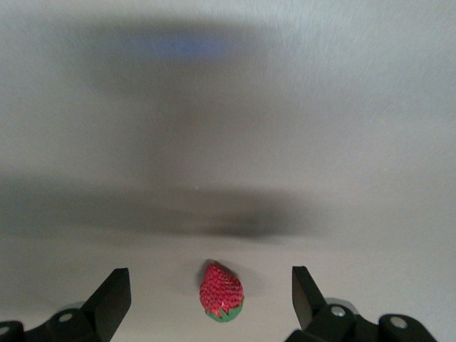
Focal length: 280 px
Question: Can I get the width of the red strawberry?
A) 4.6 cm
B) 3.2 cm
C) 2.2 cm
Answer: B

